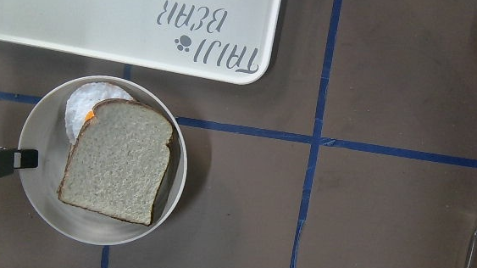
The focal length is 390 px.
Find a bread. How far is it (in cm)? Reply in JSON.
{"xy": [119, 156], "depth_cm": 45.9}
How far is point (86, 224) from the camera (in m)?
0.506
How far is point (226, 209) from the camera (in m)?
0.501
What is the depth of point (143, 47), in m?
0.486
